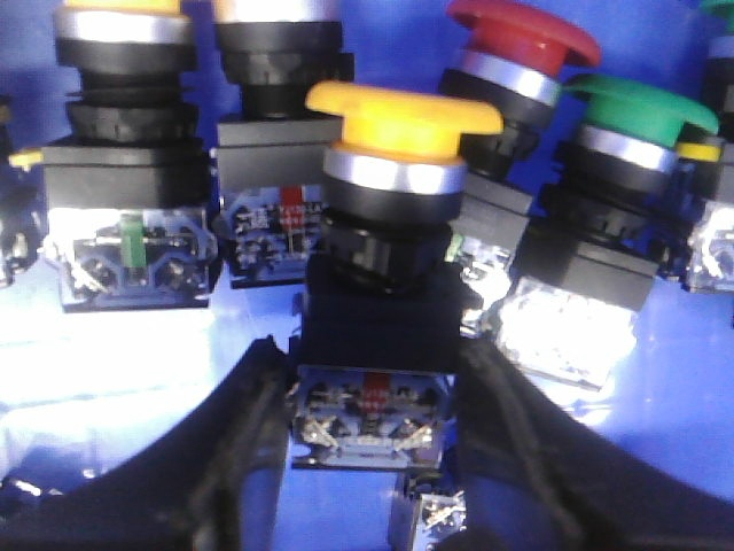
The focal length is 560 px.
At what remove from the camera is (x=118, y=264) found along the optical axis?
0.131m

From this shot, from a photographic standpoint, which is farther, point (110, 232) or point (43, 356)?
point (43, 356)

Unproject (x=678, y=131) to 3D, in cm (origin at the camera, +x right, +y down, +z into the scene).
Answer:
(7.7, -3.0, 14.1)

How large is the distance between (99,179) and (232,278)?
3.7 cm

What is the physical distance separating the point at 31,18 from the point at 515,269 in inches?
5.78

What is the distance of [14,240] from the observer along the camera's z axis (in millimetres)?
137

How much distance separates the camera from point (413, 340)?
0.357 ft

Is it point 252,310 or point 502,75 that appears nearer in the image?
point 502,75

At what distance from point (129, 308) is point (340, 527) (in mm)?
109

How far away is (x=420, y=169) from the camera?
97mm

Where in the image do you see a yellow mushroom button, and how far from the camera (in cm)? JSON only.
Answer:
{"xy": [401, 115], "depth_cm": 9.4}

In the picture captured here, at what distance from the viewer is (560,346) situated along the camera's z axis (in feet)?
0.473

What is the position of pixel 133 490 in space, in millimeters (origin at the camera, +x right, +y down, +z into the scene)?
(-26, 26, 63)

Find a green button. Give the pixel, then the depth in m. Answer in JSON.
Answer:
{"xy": [642, 109], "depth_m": 0.137}

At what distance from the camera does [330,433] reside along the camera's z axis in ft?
0.377

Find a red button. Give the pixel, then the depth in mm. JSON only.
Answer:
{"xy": [522, 32], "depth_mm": 129}

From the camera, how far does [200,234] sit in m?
0.132

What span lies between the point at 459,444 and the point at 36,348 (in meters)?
0.130

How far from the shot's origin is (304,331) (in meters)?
0.107

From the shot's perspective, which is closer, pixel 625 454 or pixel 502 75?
pixel 625 454
